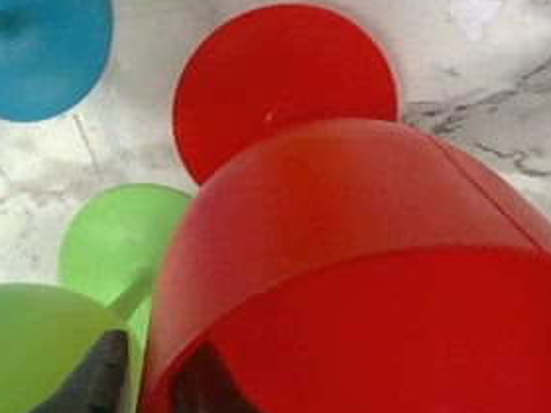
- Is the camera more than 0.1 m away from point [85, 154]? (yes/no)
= Yes
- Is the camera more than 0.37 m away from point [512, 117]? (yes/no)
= No
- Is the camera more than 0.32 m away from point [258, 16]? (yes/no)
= No
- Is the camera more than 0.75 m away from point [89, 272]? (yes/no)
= No
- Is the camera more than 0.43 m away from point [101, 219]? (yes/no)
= No
